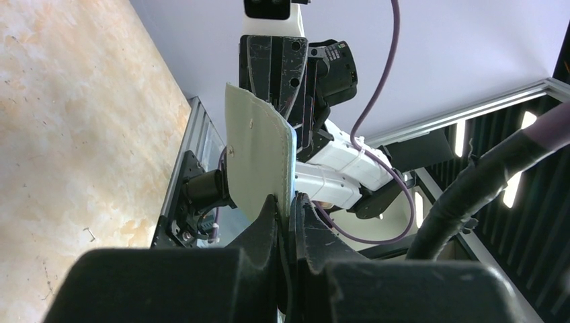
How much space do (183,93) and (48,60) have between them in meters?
0.350

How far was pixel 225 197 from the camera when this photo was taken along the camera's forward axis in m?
0.470

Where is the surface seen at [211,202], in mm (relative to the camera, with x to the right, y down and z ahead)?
(-129, 68, 476)

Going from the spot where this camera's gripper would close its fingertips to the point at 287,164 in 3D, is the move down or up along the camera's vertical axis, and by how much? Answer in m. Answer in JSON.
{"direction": "up", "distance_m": 0.018}

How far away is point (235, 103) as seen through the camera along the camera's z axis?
19.1 centimetres

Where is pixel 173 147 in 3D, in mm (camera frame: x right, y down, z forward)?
(-208, -25, 517)

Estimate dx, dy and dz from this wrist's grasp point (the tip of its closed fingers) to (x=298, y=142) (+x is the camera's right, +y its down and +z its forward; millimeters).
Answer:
(9, -38, 132)

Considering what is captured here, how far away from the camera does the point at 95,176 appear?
12.23 inches

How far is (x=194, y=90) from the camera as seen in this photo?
2.312 ft

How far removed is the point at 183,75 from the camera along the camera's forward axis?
0.676 meters

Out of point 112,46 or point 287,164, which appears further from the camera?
point 112,46

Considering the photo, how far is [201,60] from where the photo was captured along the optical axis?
661mm

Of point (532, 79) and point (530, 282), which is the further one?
point (530, 282)

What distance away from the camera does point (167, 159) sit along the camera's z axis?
482 millimetres

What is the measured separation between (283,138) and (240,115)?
0.070 m

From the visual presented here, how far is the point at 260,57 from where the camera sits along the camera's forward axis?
25.0 cm

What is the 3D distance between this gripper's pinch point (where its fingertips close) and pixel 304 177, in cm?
33.2

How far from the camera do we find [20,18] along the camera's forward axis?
28.1 centimetres

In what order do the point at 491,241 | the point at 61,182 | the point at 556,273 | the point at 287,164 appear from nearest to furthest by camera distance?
the point at 287,164, the point at 61,182, the point at 556,273, the point at 491,241

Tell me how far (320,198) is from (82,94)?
0.378m

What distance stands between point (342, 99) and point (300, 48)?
14.5cm

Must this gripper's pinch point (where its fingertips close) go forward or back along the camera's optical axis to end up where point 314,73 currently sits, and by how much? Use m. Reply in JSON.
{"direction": "forward", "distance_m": 0.135}

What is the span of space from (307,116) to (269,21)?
0.303 feet

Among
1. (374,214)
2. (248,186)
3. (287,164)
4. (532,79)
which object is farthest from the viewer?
(532,79)

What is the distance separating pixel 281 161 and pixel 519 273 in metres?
4.388

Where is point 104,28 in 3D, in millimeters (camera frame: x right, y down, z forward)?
(-269, -193, 416)

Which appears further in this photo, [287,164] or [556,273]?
[556,273]
